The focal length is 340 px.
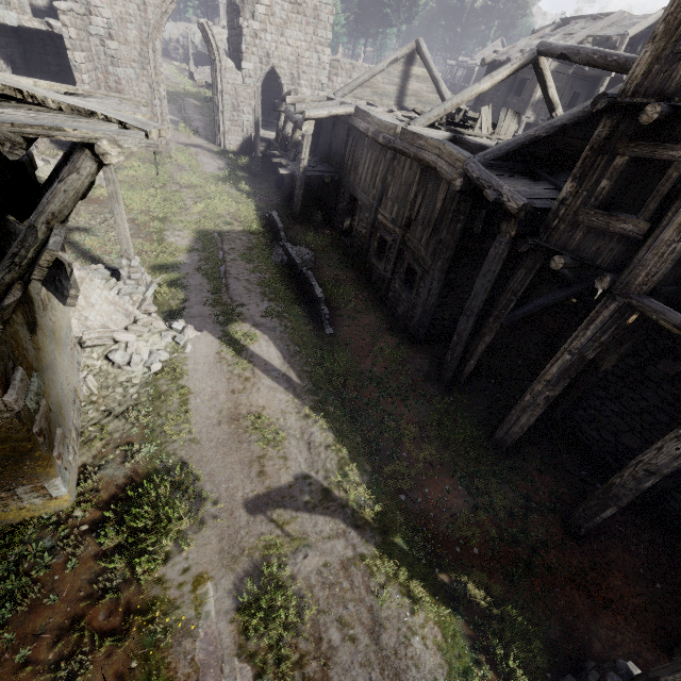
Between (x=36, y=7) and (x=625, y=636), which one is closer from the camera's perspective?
(x=625, y=636)

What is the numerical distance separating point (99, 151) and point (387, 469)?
8.01 m

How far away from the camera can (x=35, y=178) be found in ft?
25.9

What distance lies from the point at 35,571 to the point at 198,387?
175 inches

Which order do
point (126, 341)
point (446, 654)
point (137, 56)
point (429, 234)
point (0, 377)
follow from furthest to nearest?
point (137, 56) → point (429, 234) → point (126, 341) → point (446, 654) → point (0, 377)

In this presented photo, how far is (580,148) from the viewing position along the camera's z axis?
1029 centimetres

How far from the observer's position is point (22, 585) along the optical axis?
562cm

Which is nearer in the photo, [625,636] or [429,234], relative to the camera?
[625,636]

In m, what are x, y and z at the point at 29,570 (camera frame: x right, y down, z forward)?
(-5.31, 3.93, 5.80)

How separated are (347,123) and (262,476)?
1622 cm

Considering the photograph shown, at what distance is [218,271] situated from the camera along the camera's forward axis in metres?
13.5

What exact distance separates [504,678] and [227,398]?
784cm

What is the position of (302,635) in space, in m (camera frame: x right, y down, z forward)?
(-0.63, 4.92, 5.67)

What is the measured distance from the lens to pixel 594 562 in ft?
24.5

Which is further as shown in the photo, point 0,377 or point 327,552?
point 327,552

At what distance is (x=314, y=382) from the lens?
9.84 m

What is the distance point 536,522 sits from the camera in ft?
26.2

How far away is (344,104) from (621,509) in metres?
18.1

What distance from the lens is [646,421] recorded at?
26.9 feet

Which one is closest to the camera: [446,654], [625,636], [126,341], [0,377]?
[0,377]

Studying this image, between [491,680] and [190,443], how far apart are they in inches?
284

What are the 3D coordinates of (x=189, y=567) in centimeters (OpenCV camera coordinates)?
(-271, 409, 613)

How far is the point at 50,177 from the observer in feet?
22.9
